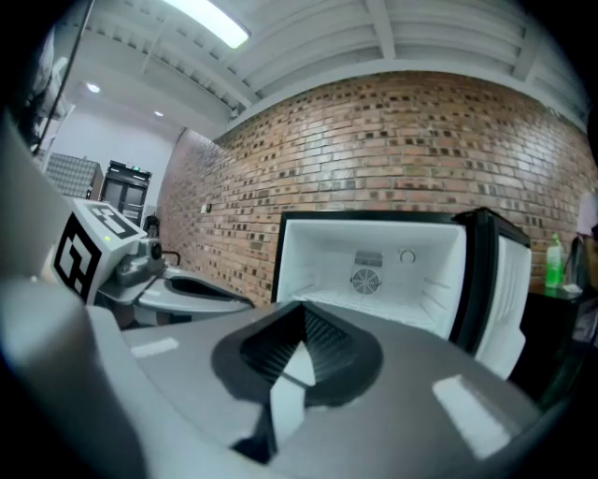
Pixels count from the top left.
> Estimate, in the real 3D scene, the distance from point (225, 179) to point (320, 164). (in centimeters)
It comes to 102.4 cm.
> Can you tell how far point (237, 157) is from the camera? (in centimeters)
The depth is 123.0 cm.
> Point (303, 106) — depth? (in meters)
That's 0.910 m.
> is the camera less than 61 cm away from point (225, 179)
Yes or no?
no
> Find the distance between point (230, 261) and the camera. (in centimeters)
Roughly 105.8 cm.
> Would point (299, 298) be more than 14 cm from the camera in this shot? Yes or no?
yes
